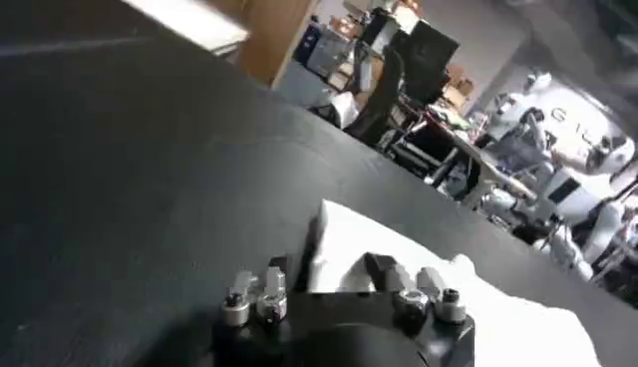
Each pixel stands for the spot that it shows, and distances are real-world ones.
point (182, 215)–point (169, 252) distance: 3.4 centimetres
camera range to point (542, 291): 48.8 centimetres
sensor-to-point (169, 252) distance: 18.5 centimetres
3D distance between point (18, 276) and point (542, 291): 59.3 centimetres
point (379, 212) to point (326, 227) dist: 14.3 centimetres
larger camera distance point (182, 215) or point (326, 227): Point (326, 227)
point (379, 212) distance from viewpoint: 39.3 centimetres
